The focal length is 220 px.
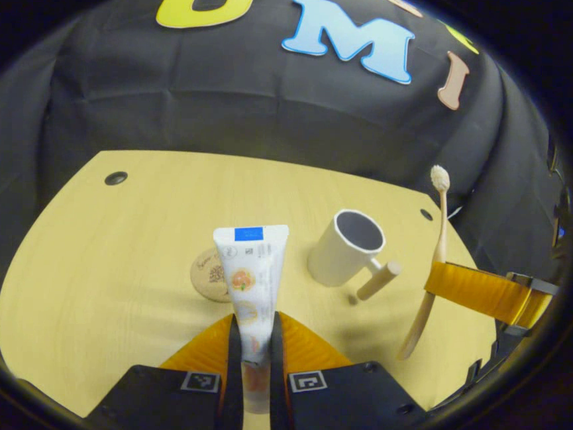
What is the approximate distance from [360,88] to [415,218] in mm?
490

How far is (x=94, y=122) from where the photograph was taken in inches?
18.44

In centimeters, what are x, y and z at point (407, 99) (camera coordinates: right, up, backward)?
(43.1, 44.3, -53.1)

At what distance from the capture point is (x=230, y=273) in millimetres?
91

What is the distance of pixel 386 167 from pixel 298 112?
40.8cm

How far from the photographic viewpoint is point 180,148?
62.8 cm

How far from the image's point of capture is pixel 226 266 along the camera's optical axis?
0.297ft

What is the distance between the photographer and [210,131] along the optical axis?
604 millimetres

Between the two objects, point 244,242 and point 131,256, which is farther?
point 131,256

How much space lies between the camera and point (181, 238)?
12.43 inches

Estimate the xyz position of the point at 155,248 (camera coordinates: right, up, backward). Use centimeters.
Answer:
(-20.5, -5.8, -28.4)

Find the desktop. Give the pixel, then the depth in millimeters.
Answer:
(110, 259), 238 millimeters

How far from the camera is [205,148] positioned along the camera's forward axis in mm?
643

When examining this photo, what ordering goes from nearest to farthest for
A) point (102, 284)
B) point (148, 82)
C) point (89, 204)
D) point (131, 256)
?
point (102, 284)
point (131, 256)
point (89, 204)
point (148, 82)

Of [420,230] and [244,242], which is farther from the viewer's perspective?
[420,230]

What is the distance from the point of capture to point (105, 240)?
26.0 cm

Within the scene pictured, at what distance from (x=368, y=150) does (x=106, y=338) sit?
34.17 inches

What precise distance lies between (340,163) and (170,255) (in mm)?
645
